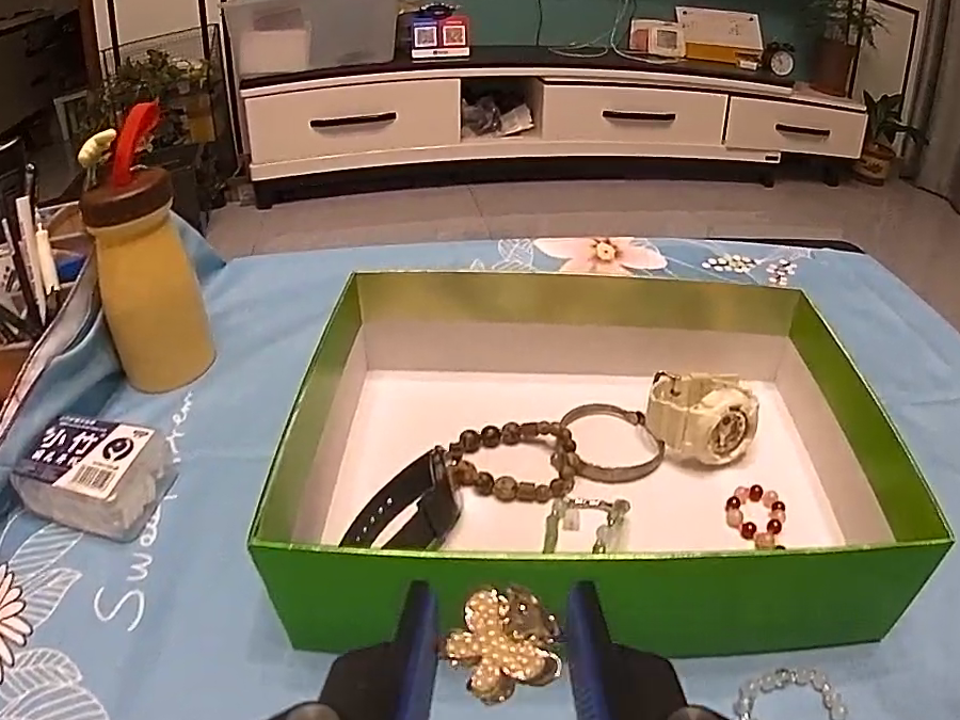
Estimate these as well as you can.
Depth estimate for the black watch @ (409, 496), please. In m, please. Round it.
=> Maybe 0.30 meters.
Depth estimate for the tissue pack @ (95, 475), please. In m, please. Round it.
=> Maybe 0.30 meters.
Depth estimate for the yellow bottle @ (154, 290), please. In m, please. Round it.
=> Maybe 0.36 meters.
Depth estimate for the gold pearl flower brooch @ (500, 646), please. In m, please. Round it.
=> Maybe 0.12 meters.
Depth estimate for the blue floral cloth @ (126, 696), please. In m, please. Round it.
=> Maybe 0.24 meters.
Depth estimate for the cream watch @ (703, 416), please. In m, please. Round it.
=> Maybe 0.33 meters.
